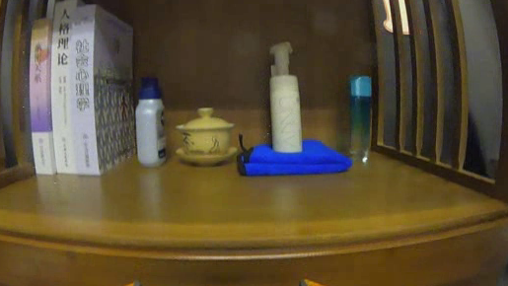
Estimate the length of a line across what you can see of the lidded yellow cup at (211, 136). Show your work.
True size ~ 7.0 cm
Endpoints: (181, 136), (232, 136)
Size in pixels = 232 - 181 = 51 px
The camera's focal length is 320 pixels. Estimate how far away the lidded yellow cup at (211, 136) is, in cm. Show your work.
Depth = focal length * true size / size in pixels = 320 * 7.0 / 51 = 43.9 cm
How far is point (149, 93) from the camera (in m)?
0.430
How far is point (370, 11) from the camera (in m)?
0.491
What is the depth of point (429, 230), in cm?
20.5
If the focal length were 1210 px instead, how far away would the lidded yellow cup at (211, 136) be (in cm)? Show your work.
Depth = focal length * true size / size in pixels = 1210 * 7.0 / 51 = 166.1 cm
